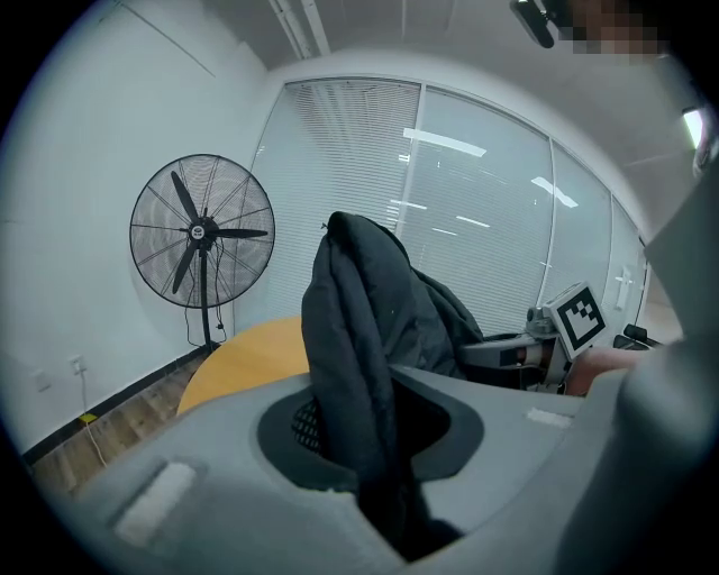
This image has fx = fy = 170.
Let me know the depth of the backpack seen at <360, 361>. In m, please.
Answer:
Looks like 0.093m.
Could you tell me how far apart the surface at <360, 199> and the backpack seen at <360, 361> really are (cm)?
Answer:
Best guess: 97.9cm.
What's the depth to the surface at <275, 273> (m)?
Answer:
That's 1.036m.
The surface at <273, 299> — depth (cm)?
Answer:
The depth is 106.7cm.
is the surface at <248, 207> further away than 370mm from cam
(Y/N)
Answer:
Y.
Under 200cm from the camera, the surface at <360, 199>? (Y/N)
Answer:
Y.
